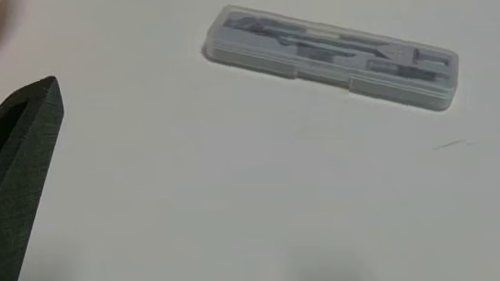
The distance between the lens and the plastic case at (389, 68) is 29.8 cm.
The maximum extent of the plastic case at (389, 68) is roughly 12.8 cm.
